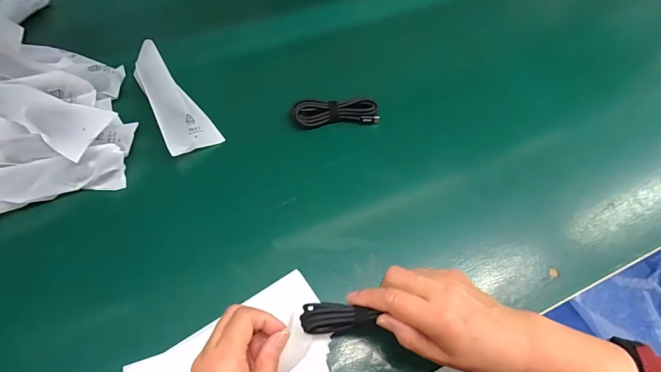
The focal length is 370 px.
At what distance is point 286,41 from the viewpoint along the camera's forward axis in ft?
2.252

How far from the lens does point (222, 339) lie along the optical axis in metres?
0.282

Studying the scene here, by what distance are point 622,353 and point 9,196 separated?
575 mm

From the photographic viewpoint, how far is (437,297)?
28.4cm

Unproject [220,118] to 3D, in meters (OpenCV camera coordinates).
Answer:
(-0.196, -0.120, 0.651)

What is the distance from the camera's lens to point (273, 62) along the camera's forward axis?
2.249 feet

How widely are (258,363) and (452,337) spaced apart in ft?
0.497

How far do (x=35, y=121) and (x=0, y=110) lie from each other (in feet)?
0.130

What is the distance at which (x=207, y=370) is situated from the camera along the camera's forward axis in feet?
0.868

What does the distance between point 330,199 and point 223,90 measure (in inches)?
14.18

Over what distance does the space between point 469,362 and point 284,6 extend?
63.7cm

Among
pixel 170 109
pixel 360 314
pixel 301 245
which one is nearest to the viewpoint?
pixel 360 314

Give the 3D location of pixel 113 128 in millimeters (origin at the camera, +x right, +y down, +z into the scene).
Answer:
(-243, -64, 410)

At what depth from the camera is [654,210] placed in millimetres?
450

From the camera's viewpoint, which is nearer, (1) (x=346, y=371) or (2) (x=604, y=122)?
(1) (x=346, y=371)

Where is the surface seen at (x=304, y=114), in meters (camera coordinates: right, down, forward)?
(-0.034, -0.091, 0.465)

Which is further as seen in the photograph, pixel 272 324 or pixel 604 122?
pixel 604 122

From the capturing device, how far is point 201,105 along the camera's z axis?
643 millimetres

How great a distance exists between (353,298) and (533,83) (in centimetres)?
60.9

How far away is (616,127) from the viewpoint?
599mm

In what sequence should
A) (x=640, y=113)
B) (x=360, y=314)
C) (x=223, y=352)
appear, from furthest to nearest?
(x=640, y=113) > (x=360, y=314) > (x=223, y=352)

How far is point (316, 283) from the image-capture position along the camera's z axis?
37.5 cm
